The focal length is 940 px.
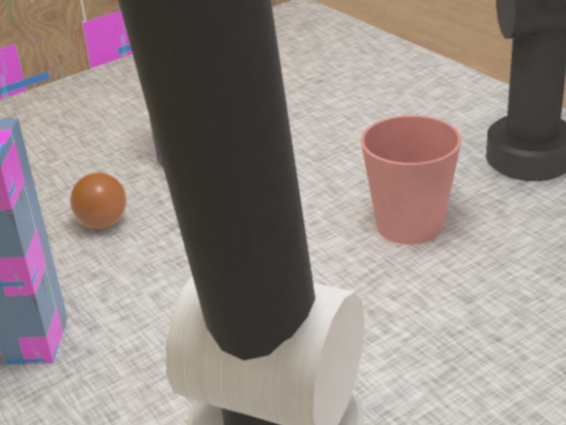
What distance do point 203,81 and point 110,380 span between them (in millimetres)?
386

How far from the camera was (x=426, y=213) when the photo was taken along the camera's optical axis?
0.871 m

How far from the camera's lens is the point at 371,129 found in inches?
35.04

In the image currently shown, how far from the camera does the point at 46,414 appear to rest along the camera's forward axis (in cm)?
73.8

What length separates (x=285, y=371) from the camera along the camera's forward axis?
1.921ft

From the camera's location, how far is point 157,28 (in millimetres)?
437

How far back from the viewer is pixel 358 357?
25.99 inches

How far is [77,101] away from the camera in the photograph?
1.192m

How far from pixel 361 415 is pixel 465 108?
529mm

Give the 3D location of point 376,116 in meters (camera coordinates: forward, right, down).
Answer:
(1.106, 0.109, -0.112)

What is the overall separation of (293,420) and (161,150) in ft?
0.669

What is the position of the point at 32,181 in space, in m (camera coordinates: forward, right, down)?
(0.750, -0.201, -0.025)

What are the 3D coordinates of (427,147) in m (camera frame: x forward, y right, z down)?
(0.910, 0.137, -0.062)

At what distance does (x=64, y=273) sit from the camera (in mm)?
891

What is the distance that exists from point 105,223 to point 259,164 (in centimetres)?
46.5

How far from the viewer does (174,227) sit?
943 mm
